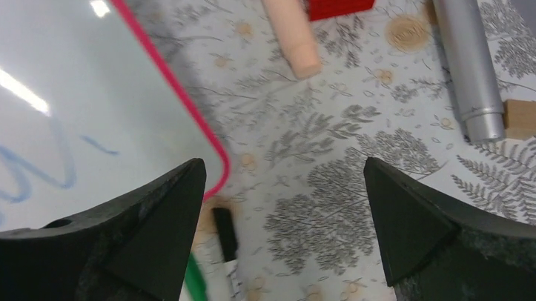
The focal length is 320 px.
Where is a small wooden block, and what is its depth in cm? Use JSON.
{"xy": [523, 118], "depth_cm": 25.1}
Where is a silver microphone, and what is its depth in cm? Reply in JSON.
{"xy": [465, 41], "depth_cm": 26.9}
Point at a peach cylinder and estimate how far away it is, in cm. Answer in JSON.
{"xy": [283, 12], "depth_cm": 28.4}
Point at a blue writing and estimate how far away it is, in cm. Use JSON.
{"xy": [20, 171], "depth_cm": 18.9}
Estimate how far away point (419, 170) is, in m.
0.27
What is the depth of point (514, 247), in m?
0.05
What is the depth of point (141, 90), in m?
0.20
